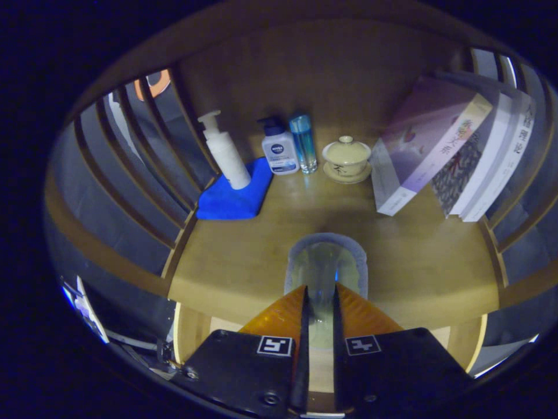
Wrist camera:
Prompt: Give a pixel on the lidded cup, and its distance along the optical axis in millimetres.
Response: (346,158), 257 millimeters

Prompt: Locate the blue cloth with one point.
Response: (233,195)

Prompt: Is the distance from the camera to the wooden counter near (419,262) smaller than the distance from the camera to the surface at (335,99)? Yes or no?
Response: yes

